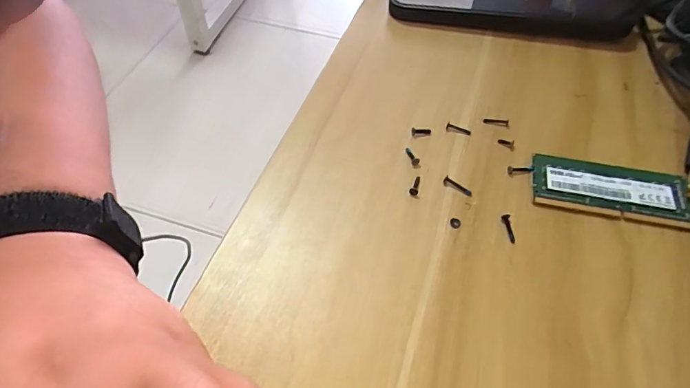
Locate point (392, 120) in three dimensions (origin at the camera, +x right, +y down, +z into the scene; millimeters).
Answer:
(25, -39, 238)

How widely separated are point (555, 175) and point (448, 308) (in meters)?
0.085

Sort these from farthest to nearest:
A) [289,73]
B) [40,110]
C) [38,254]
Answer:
[289,73], [40,110], [38,254]

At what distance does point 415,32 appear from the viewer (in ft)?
0.942

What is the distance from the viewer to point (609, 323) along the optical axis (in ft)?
0.571

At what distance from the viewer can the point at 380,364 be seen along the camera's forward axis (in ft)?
0.551

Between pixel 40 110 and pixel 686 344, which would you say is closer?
pixel 686 344

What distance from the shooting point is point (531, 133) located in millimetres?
231

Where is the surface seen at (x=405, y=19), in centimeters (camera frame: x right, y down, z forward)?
(3.9, -11.2, 29.2)

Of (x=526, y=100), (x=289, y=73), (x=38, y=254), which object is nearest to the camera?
(x=38, y=254)

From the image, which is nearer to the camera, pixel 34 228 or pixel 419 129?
pixel 34 228

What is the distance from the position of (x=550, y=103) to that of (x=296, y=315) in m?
0.174

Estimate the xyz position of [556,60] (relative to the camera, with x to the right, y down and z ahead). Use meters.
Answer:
(0.125, -0.079, 0.268)

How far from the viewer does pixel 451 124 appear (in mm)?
234

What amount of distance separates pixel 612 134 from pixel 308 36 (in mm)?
1324

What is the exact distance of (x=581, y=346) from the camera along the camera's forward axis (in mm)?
169

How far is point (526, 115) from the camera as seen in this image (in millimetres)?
238

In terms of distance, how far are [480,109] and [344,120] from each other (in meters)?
0.072

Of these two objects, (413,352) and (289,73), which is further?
(289,73)

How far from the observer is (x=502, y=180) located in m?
0.216

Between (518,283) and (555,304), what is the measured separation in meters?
0.015

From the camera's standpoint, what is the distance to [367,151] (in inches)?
9.01
